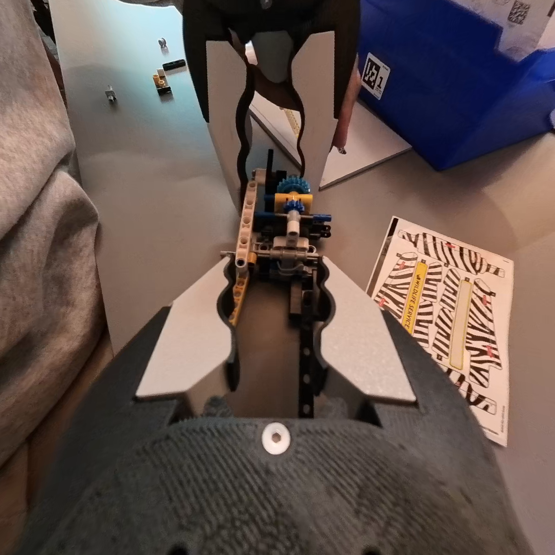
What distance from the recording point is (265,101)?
28.0 centimetres

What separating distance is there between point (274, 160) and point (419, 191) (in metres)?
0.149

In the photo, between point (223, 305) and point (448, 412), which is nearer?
point (448, 412)

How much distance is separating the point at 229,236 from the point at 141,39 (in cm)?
37.2

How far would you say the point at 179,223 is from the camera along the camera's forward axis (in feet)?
0.662

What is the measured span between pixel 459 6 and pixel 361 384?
27.6 centimetres

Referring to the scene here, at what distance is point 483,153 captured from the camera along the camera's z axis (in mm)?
251

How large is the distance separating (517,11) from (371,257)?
18.1 centimetres

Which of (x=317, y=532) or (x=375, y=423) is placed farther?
(x=375, y=423)

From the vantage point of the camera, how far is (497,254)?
20.2 cm

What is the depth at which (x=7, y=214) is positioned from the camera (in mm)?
120

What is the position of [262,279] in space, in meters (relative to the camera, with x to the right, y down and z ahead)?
(-0.012, 0.001, 0.174)

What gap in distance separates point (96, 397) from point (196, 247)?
0.471ft

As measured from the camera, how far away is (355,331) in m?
0.081

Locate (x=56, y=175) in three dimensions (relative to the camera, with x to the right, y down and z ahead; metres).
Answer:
(-0.154, -0.072, 0.162)

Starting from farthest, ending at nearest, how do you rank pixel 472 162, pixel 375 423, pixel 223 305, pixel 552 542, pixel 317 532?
1. pixel 472 162
2. pixel 552 542
3. pixel 223 305
4. pixel 375 423
5. pixel 317 532

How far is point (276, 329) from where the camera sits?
0.166 meters

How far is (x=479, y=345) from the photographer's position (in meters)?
0.168

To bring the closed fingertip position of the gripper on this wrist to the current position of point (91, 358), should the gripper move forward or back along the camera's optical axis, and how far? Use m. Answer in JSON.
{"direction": "forward", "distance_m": 0.027}

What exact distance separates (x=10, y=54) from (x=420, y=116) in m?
0.329

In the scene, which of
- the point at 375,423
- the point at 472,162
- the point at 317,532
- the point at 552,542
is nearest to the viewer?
the point at 317,532

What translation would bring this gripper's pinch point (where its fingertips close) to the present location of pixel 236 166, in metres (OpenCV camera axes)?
(-0.028, -0.062, 0.008)

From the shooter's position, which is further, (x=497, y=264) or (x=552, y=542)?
(x=497, y=264)

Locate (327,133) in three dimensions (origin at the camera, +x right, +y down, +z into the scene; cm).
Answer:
(3.1, -9.1, 14.7)

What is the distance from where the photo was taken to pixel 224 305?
0.099m

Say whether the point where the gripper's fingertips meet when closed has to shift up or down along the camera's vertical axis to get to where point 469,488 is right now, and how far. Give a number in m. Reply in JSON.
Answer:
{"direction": "down", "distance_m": 0.056}

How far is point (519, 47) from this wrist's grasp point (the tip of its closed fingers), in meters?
0.223
